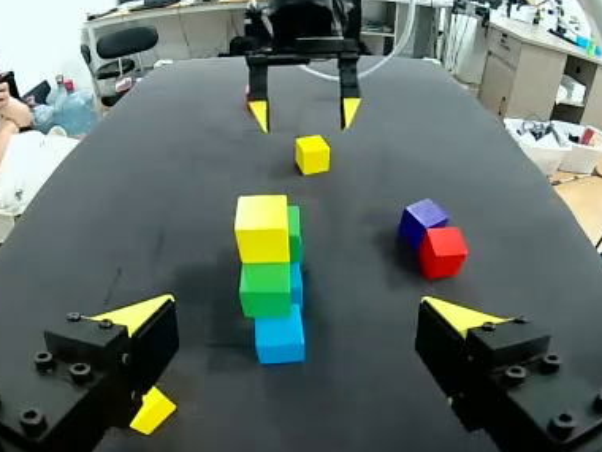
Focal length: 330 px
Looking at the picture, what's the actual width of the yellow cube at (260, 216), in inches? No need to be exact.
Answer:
1in
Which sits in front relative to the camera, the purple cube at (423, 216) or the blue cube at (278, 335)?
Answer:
the blue cube
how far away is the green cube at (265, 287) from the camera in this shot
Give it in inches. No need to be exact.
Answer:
7in
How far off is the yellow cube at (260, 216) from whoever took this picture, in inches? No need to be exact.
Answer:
8in
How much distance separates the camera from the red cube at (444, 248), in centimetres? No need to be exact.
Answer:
25cm
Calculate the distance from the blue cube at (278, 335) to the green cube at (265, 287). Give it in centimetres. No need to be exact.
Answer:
3cm
